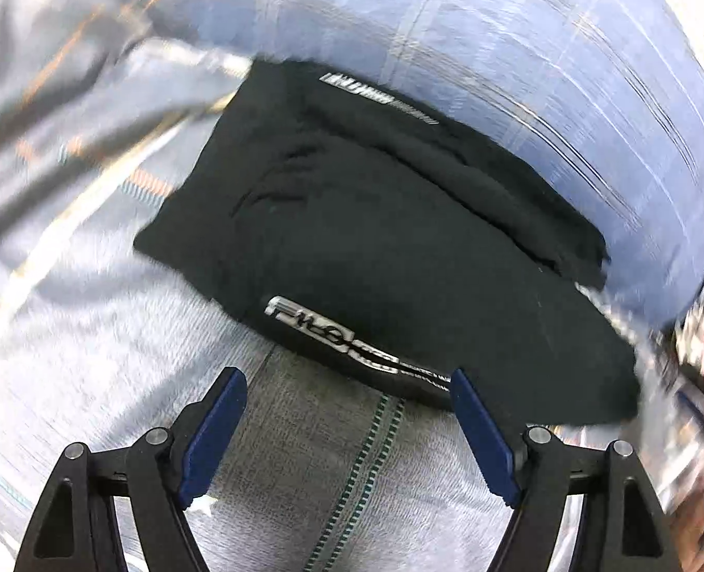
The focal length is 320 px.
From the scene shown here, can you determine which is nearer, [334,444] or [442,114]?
[334,444]

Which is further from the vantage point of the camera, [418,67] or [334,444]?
[418,67]

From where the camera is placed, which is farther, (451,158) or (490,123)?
(490,123)

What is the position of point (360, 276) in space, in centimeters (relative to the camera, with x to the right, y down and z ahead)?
(0.5, -0.6, 17.9)

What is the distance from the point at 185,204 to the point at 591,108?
43.1 cm

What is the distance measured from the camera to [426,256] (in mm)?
205

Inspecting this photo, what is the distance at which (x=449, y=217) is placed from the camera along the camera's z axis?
0.230 m

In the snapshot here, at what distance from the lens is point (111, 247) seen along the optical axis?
14.1cm

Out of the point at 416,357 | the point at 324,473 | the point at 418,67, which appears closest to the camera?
the point at 324,473

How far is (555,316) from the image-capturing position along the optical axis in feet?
0.805

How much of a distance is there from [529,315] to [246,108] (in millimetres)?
274

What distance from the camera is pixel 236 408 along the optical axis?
100mm

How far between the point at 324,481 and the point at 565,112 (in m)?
0.423

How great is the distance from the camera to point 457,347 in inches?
7.39

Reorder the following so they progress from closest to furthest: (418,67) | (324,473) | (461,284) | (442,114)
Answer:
(324,473) → (461,284) → (418,67) → (442,114)

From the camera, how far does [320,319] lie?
6.33 inches

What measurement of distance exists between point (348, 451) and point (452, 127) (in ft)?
1.070

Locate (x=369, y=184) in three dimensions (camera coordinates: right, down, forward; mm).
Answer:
(12, -70, 213)

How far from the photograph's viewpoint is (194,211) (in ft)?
0.507

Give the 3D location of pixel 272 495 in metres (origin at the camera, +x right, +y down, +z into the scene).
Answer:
(-0.037, 0.099, 0.125)

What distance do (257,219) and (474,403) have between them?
139 mm

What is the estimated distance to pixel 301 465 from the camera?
13.6 cm

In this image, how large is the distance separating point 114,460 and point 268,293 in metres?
0.109
